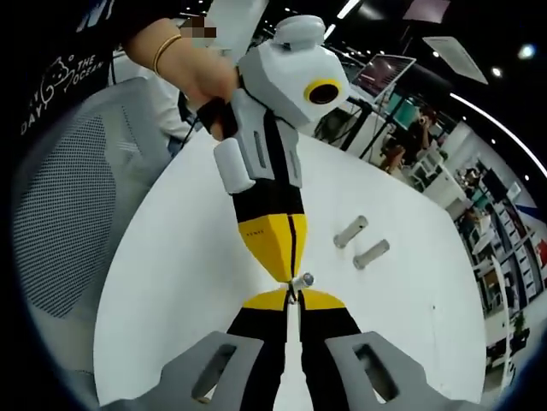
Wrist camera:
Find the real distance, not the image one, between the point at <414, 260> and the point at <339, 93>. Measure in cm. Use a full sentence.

Between the point at <414, 260> and the point at <339, 93>, the distance is 40.7 cm.

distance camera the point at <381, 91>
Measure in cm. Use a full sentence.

The camera is separated from the point at <381, 91> by 42.5 cm.

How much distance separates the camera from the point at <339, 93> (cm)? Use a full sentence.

The z-distance from the camera to the point at <339, 93> is 11.0 cm.

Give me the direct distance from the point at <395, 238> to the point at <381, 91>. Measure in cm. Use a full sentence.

The distance of the point at <395, 238> from the point at <381, 91> is about 45.1 cm.

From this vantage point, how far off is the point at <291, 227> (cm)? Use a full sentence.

The picture puts the point at <291, 227> at a depth of 12.5 cm.

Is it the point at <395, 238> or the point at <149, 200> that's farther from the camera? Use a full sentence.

Of the point at <395, 238> and the point at <149, 200>, the one farther from the camera is the point at <395, 238>.

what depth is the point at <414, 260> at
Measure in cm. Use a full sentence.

Relative to the camera, the point at <414, 260> sits at a depth of 33.6 cm.

